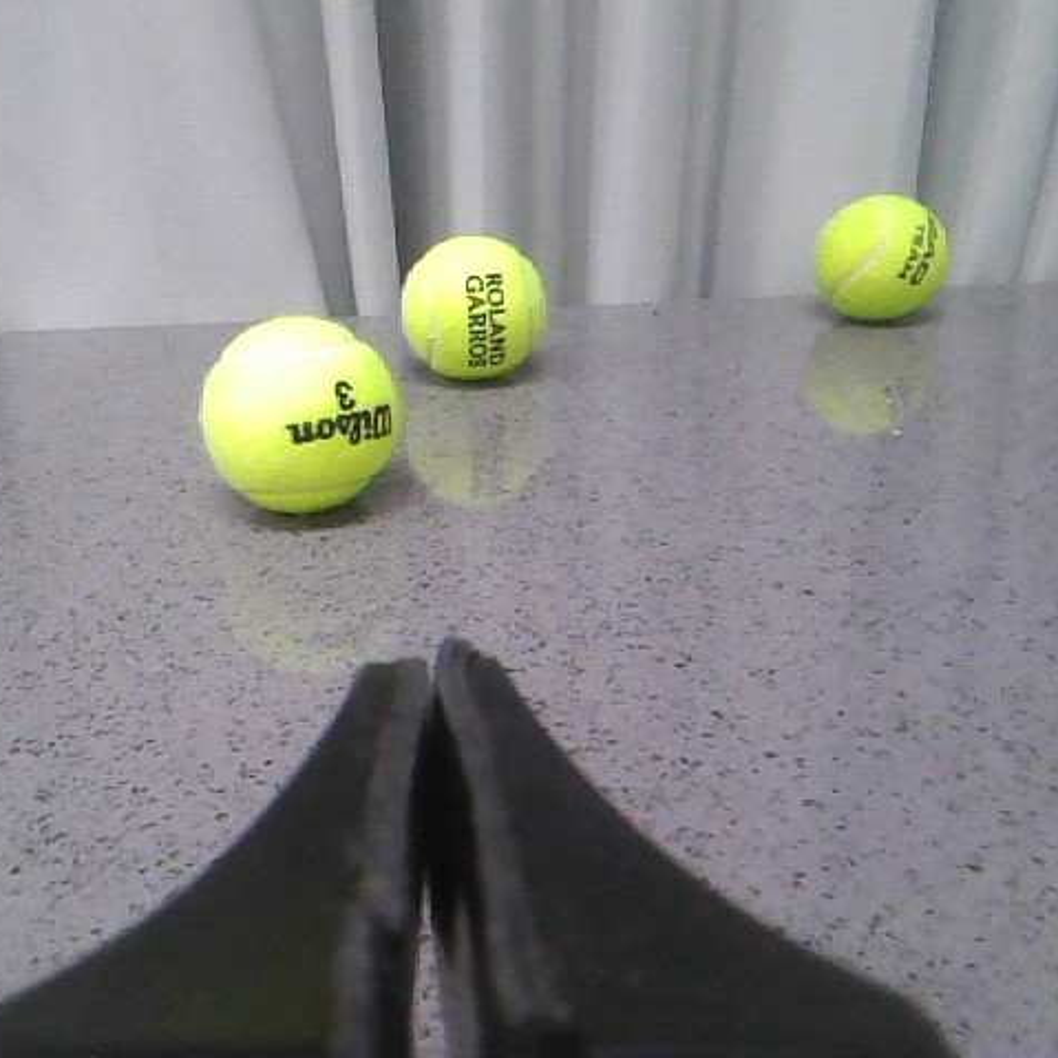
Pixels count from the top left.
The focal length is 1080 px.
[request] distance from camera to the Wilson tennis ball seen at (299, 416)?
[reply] The Wilson tennis ball seen at (299, 416) sits about 346 mm away.
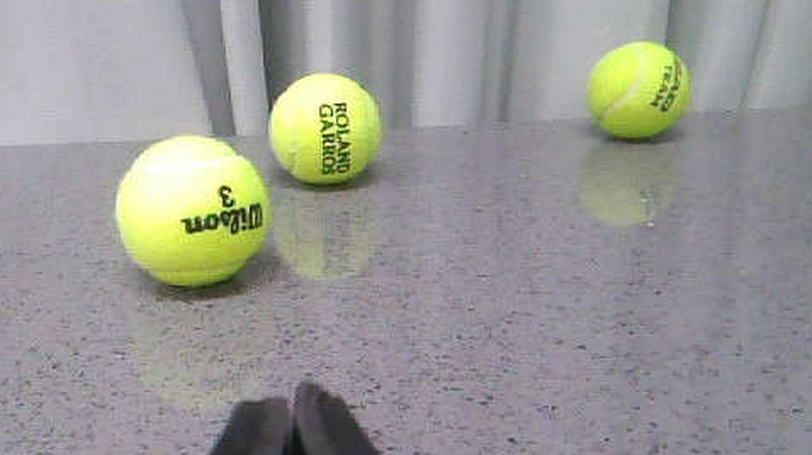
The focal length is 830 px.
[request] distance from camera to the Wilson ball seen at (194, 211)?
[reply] The Wilson ball seen at (194, 211) sits about 346 mm away.
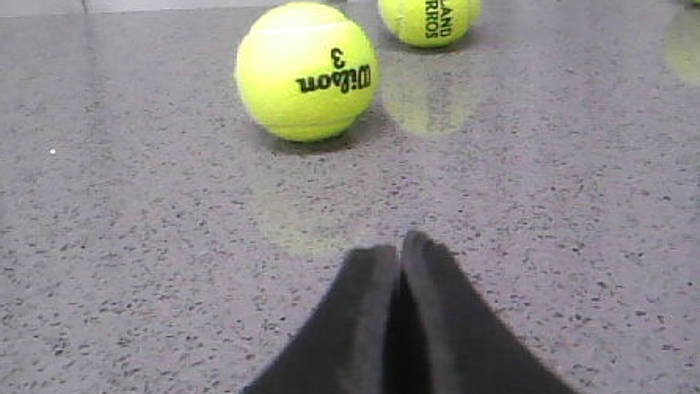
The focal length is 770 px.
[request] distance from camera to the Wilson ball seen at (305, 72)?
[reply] The Wilson ball seen at (305, 72) sits about 346 mm away.
